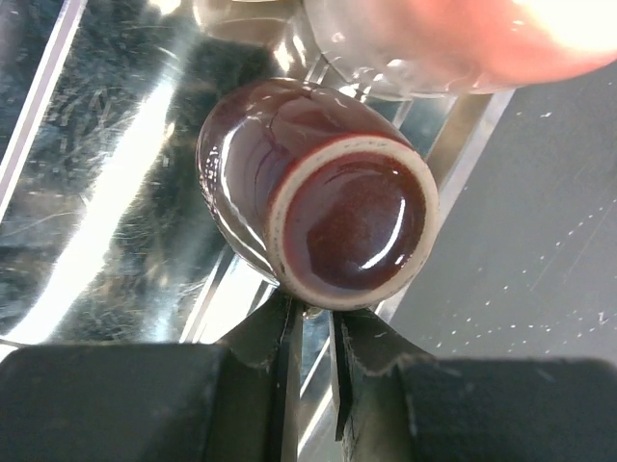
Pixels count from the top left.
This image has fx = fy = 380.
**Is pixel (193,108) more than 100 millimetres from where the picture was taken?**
yes

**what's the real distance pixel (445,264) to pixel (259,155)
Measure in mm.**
152 millimetres

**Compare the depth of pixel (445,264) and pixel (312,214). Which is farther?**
pixel (445,264)

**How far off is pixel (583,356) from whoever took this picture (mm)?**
33 millimetres

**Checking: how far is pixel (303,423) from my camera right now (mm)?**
201 millimetres

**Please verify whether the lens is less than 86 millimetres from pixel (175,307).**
no

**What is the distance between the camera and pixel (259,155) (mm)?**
89 millimetres

